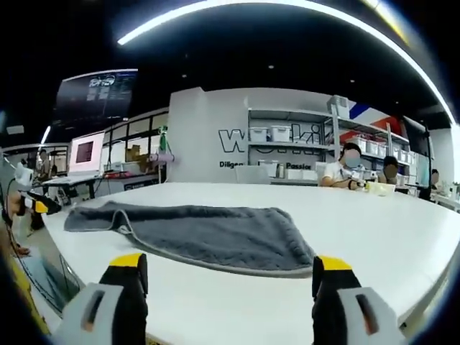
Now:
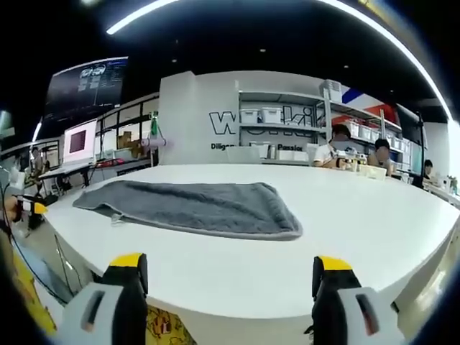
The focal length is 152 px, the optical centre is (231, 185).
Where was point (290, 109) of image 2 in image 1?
[299, 127]
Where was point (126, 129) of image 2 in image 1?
[135, 143]
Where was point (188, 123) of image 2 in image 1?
[197, 140]
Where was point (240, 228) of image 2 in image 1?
[256, 264]
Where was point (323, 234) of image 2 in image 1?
hidden
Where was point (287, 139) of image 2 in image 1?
[296, 158]
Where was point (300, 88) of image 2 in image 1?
[308, 105]
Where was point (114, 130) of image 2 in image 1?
[123, 142]
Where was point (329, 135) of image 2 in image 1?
[337, 153]
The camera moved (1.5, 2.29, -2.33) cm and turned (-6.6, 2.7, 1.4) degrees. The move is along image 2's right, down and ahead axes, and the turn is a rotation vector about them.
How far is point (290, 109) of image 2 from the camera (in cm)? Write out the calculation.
Match in image 1: (299, 127)
Lens distortion: too large to triangulate
Estimated depth ≈ 250.9 cm
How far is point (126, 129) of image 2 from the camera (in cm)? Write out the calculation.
Match in image 1: (135, 143)
Lens distortion: too large to triangulate
Estimated depth ≈ 344.4 cm
